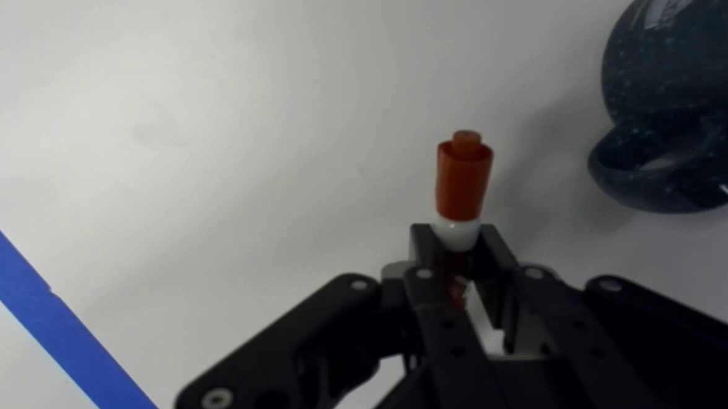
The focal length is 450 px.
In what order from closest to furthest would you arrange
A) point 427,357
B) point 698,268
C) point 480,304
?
point 427,357 < point 480,304 < point 698,268

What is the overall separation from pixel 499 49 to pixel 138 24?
17.4cm

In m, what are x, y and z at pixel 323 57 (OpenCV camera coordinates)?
(-0.020, -0.072, 0.221)

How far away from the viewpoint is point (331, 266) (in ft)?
0.780

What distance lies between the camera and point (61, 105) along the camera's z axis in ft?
0.709

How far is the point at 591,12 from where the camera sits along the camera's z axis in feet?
0.743

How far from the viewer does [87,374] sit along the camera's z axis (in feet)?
0.779

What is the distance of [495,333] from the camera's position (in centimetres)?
23.7

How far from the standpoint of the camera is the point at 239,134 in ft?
0.733

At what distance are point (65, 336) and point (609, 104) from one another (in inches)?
11.88

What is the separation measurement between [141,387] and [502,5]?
27.0cm

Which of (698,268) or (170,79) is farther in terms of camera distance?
(698,268)

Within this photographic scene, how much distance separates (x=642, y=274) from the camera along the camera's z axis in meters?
0.252

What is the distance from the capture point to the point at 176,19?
21.4cm

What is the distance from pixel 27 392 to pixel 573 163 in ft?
1.013

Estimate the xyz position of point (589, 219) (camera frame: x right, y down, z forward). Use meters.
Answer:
(0.122, 0.008, 0.244)

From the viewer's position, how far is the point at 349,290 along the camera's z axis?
11.7cm

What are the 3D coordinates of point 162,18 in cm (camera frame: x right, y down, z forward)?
(-9.4, -8.7, 21.3)

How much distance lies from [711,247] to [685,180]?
12.1cm

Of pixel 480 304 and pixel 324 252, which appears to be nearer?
pixel 480 304

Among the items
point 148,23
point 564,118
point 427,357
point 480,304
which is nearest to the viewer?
point 427,357

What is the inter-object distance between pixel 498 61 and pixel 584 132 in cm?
5.9

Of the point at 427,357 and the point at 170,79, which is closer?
the point at 427,357
